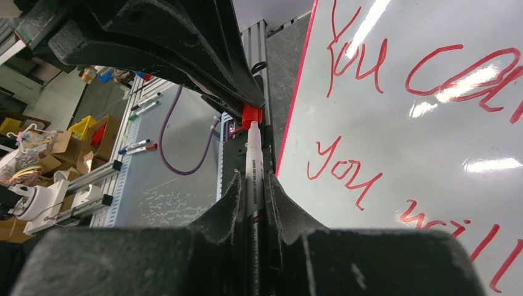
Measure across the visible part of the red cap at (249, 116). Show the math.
Real size: about 1.5 cm
Edge pixels: (242, 116), (262, 117)
Size in the image = sqrt((262 - 242)^2 + (117 - 116)^2) = 20 px
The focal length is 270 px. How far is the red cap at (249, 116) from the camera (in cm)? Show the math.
Depth = focal length * real size / size in the image = 270 * 1.5 / 20 = 20.2 cm
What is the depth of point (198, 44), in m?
0.14
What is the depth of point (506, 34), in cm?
17.6
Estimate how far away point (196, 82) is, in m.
0.16
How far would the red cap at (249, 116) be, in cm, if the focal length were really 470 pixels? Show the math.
Depth = focal length * real size / size in the image = 470 * 1.5 / 20 = 35.2 cm
